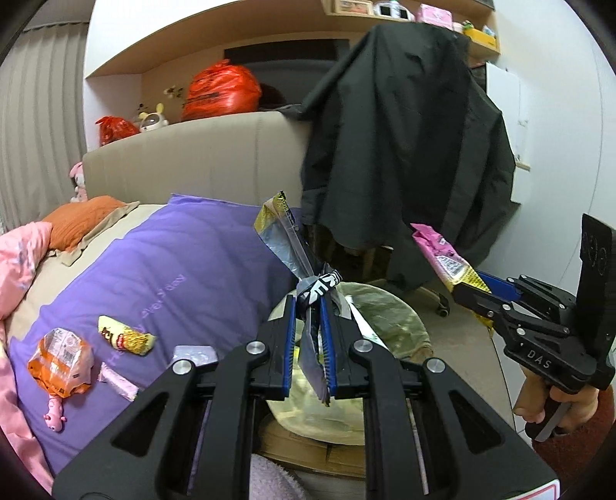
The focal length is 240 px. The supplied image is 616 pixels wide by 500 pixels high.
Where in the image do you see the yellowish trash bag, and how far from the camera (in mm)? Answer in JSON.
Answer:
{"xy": [389, 312], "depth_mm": 365}

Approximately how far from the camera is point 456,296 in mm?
157

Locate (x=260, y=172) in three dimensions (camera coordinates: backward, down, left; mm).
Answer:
(-786, -255, 158)

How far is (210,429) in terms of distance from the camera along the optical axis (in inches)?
1.61

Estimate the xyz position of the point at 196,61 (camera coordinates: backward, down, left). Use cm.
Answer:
(-107.5, -121.8, 72.2)

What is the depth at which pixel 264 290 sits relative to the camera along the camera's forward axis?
1.479 ft

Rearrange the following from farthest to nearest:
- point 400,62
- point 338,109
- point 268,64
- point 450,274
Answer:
1. point 268,64
2. point 338,109
3. point 400,62
4. point 450,274

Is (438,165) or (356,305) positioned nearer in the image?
(356,305)

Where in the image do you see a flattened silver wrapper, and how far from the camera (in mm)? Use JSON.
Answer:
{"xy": [287, 245], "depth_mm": 135}

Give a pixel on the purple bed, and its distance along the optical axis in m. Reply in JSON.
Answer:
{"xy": [185, 269], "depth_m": 0.505}

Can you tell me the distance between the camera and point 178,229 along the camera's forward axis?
0.667m

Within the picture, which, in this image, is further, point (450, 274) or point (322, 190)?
point (322, 190)

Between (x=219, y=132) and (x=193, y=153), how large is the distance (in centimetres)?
14.3

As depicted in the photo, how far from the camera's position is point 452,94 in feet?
1.204

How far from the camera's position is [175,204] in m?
0.850

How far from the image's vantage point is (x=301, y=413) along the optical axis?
217 mm

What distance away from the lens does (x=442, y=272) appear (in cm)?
17.3

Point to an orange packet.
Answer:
(60, 360)

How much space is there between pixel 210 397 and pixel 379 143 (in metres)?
0.600

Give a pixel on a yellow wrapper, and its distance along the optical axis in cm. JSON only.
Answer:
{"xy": [125, 339], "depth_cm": 29.2}

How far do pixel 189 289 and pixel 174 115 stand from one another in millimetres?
1427

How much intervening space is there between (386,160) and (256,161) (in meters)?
0.441
